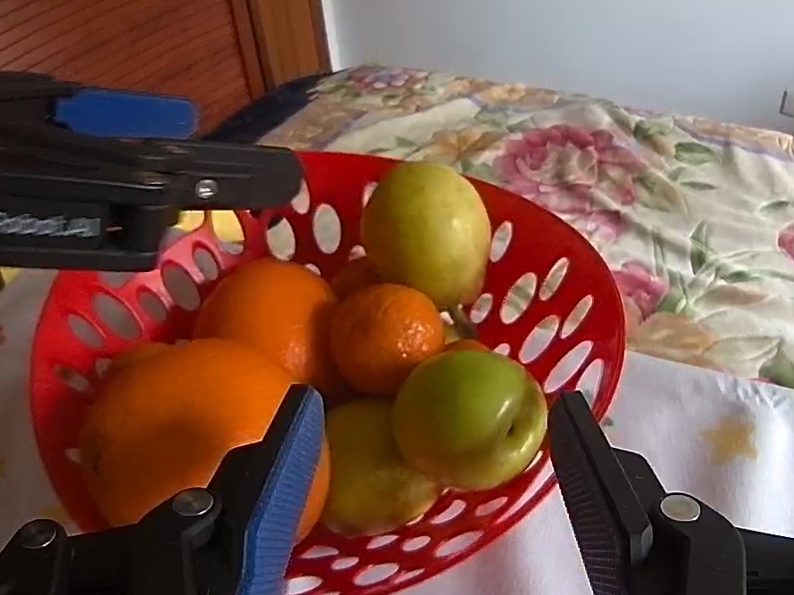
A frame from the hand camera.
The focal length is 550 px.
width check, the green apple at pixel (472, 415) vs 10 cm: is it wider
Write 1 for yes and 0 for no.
0
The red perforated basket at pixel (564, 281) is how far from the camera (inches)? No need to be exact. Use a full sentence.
Relative to the camera, the red perforated basket at pixel (564, 281) sits at a depth of 9 in.
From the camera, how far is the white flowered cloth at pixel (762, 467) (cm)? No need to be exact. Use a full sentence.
Seen from the camera, the white flowered cloth at pixel (762, 467) lies at a depth of 22 cm.
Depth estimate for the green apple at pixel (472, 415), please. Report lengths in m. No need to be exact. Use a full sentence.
From where the picture was taken, the green apple at pixel (472, 415) is about 0.16 m away.
